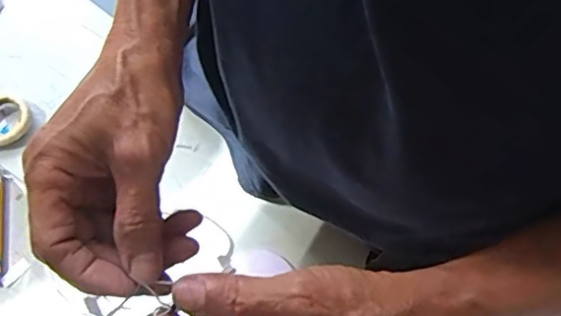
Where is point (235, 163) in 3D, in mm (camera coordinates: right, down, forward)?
(-38, 5, 495)

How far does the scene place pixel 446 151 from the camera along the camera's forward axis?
0.945ft

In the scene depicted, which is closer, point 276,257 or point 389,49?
point 389,49

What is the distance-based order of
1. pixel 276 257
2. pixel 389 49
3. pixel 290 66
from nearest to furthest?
pixel 389 49 → pixel 290 66 → pixel 276 257

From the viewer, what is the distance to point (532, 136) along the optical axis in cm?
27.1

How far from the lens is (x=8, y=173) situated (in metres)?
0.480

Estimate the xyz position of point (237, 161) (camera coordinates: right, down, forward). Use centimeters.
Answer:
(-3.7, 0.3, 49.1)

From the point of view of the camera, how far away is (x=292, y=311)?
0.277 m

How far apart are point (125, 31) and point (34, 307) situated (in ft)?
0.795

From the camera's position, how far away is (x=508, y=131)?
0.892 feet

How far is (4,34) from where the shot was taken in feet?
1.684

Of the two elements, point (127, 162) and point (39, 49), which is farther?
point (39, 49)

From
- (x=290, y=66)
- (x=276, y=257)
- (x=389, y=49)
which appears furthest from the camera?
(x=276, y=257)

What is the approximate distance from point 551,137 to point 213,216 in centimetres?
28.2

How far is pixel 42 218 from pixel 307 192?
165mm

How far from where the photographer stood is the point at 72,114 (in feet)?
0.940

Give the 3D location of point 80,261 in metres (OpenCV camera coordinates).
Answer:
(-0.097, 0.050, 0.281)

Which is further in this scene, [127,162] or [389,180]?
[389,180]

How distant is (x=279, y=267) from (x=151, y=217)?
205 mm

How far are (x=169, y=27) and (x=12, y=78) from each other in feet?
0.819

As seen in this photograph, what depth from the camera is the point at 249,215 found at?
492mm

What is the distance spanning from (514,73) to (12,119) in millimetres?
397

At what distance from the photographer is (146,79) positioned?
29.7cm
